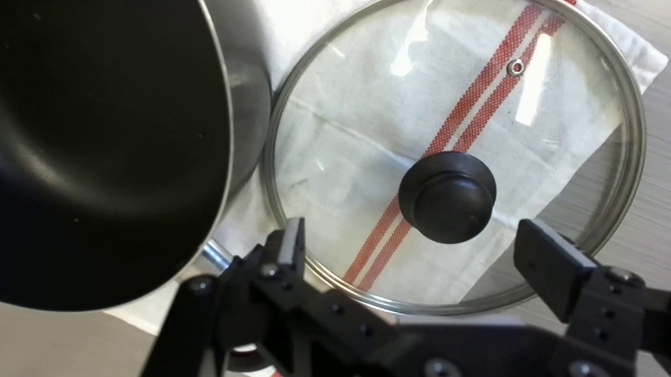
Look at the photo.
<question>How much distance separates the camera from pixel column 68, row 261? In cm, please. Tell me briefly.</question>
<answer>The camera sees pixel column 68, row 261 at a depth of 26.1 centimeters.</answer>
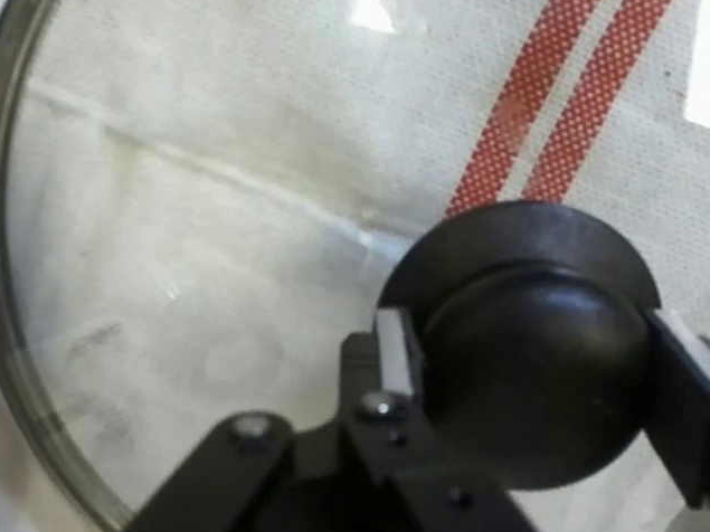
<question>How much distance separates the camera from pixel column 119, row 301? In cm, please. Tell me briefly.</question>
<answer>The camera sees pixel column 119, row 301 at a depth of 20.8 centimeters.</answer>
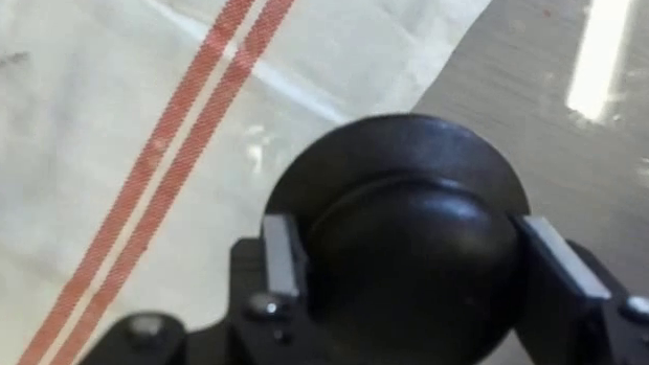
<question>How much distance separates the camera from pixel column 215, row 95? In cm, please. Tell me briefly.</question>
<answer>The camera sees pixel column 215, row 95 at a depth of 33.6 centimeters.</answer>
